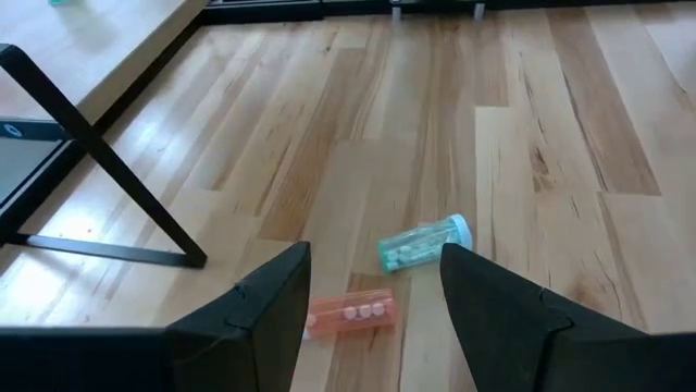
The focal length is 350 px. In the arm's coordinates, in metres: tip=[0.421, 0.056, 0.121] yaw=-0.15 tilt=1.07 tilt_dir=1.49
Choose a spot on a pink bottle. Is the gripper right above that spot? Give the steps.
Pink bottle: at (363, 309)
Going straight down, the gripper lands at: (399, 374)
Offset right in the image ~ -0.018 m
Offset up in the image ~ 0.035 m
Image right, in the arm's axes = (cos(yaw), sin(yaw)) = (cos(-0.15), sin(-0.15)) = (0.989, -0.149)
Image up, in the arm's axes = (-sin(yaw), cos(yaw)) = (0.149, 0.989)
Move = offset right * image right + offset up * image up = -0.018 * (0.989, -0.149) + 0.035 * (0.149, 0.989) = (-0.013, 0.037) m
Goal = tip + move = (0.421, 0.056) + (-0.013, 0.037) = (0.408, 0.093) m
Distance to move = sqrt((-0.013)**2 + 0.037**2) = 0.039 m
Lined up (within 0.02 m)? 0.039 >= 0.02, so no
